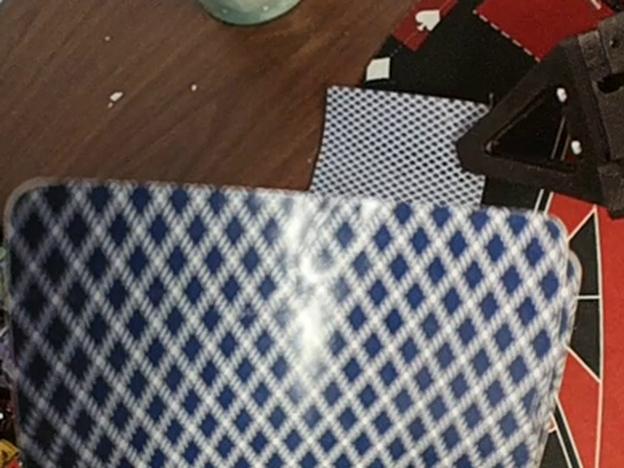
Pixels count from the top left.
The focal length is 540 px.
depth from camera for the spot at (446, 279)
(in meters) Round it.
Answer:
Approx. 0.06 meters.
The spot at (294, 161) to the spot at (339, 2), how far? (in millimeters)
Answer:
Approx. 99 millimeters.
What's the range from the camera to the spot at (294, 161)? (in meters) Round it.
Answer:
Approx. 0.28 meters.
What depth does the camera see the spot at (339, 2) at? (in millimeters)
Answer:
Approx. 292 millimeters.
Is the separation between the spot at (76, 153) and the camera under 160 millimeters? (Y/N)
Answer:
N.
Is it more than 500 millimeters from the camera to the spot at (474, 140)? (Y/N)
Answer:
N.
